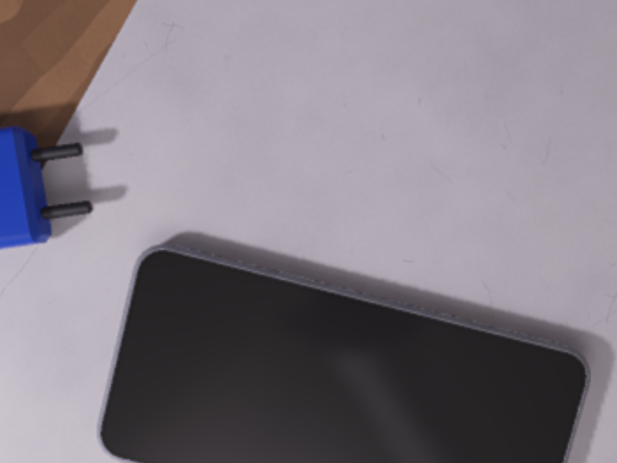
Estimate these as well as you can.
Relative to the camera, point (239, 370) sits at a depth of twenty-four centimetres.
Point (104, 7) appears at a camera distance of twenty-five centimetres.
From the look of it, the phone at (341, 402) is twenty-three centimetres from the camera.
In the real scene, point (239, 370) and the phone at (341, 402) are separated by four centimetres, point to point.
Point (577, 101) and point (385, 215) are seven centimetres apart.
From the lens, point (51, 97) is about twenty-five centimetres away.
